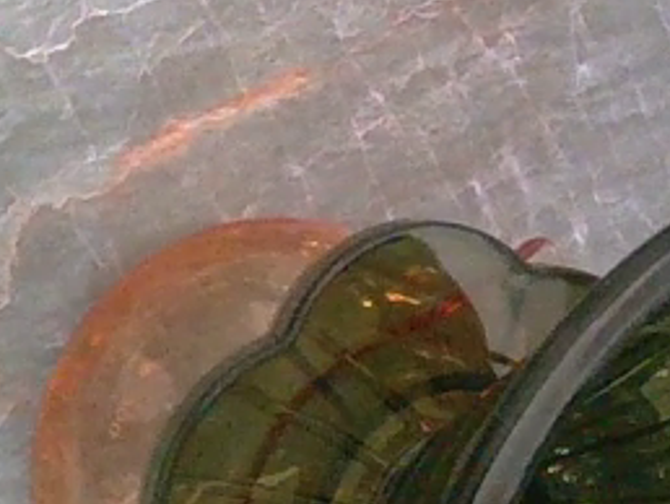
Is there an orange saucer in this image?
Yes

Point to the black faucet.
No black faucet in view

